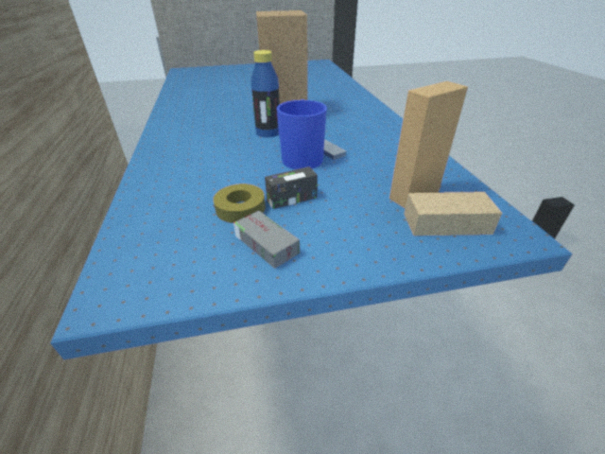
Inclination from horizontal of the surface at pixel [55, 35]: 90 deg
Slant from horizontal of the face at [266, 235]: 0 deg
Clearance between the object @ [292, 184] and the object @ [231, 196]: 0.5 centimeters
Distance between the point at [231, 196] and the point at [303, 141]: 13.9 centimeters
